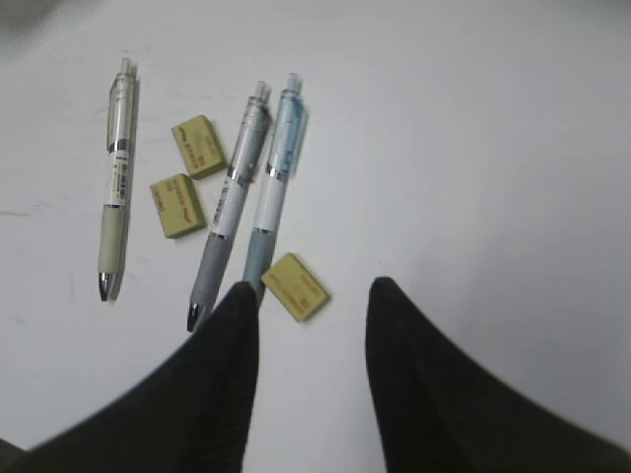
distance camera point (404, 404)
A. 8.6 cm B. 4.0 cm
A
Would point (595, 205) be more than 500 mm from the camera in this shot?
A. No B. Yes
A
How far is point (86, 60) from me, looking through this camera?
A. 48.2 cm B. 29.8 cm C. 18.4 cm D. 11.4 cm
B
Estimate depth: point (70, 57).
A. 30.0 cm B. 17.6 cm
A
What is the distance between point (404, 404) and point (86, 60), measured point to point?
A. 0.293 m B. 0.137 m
A
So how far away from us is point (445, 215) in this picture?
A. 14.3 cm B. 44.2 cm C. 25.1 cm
C
